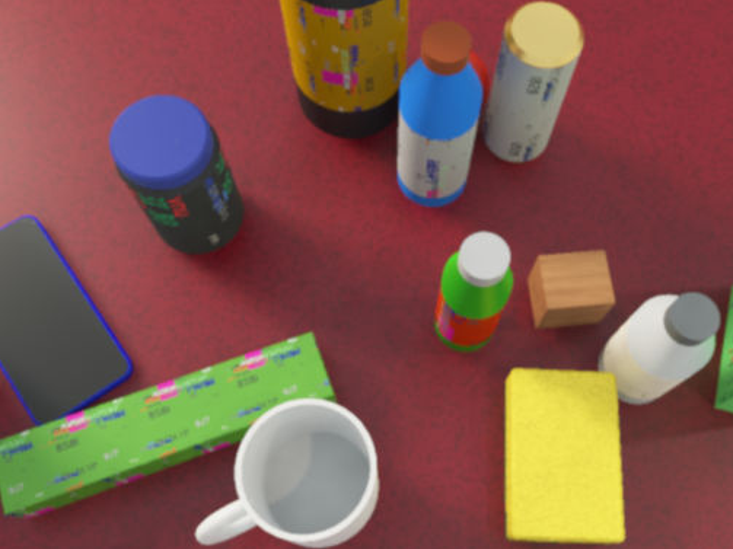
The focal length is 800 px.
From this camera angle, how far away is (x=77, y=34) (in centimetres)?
69.0

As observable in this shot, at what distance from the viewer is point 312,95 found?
609mm

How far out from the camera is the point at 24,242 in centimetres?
61.4

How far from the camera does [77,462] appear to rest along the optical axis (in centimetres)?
52.7

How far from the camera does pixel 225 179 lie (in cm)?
55.4

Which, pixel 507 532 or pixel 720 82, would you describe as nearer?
pixel 507 532

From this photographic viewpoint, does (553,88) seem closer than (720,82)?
Yes

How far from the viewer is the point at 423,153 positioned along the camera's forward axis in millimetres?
552

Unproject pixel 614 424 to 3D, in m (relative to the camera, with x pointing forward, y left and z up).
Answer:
(0.526, -0.167, -0.101)

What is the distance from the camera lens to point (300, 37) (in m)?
0.55

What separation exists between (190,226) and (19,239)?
144 mm

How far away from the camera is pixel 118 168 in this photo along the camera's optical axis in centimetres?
52.8

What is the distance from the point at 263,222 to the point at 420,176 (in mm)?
129

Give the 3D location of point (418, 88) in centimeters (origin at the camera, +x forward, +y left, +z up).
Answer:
(50.4, -3.3, 11.7)

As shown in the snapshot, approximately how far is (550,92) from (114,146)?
28.8 cm

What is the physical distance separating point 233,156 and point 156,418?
0.22m
